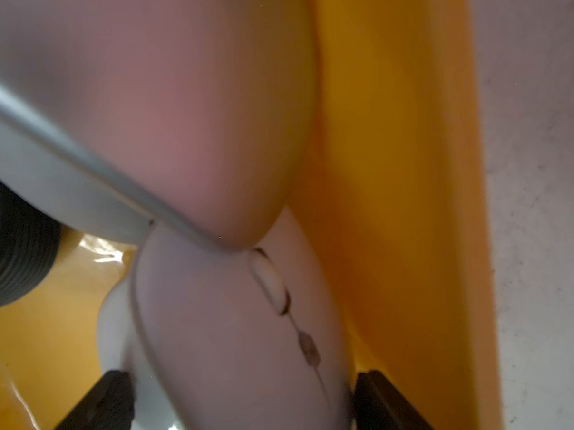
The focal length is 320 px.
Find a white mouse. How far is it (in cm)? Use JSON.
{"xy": [269, 369], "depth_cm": 7.2}
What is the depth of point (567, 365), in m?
0.151
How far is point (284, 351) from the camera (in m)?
0.076
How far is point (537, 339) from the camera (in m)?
0.145
